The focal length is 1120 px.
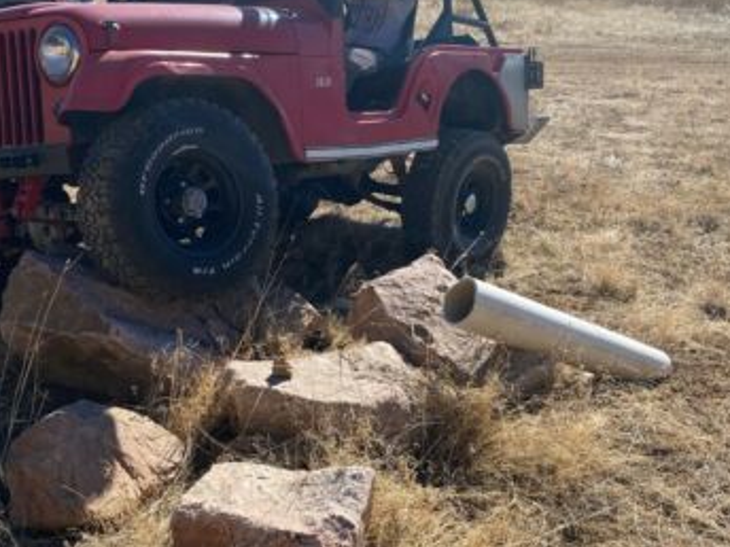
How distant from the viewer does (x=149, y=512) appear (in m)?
3.79

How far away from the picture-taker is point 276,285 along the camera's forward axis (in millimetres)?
5375

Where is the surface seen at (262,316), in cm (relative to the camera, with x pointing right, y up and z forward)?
(-46, -19, 497)

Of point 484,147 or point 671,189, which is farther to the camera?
point 671,189

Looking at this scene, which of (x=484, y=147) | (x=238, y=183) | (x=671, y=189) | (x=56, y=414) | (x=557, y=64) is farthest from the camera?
(x=557, y=64)

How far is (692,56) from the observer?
65.1ft

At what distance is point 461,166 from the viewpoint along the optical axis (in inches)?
253

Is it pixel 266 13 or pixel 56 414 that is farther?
pixel 266 13

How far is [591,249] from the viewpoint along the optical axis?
703 cm

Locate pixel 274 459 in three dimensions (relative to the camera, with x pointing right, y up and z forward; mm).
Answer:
(-336, -687, 4159)

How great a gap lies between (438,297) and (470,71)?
2.11 meters

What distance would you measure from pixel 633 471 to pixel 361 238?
3150 millimetres

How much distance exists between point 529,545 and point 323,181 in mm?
3024

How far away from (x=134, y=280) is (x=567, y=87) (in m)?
11.9

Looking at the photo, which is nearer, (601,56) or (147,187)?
(147,187)

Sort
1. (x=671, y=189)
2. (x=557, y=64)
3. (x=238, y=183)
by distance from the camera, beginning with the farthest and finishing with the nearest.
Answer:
(x=557, y=64)
(x=671, y=189)
(x=238, y=183)

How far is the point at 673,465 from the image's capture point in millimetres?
4310

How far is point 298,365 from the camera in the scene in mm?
4469

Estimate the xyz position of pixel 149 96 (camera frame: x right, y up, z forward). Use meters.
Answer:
(-0.92, 0.75, 4.68)

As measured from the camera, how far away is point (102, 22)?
4450 mm

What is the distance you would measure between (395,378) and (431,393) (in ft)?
0.54

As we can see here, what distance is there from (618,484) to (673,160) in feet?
21.2

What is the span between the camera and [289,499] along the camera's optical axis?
138 inches
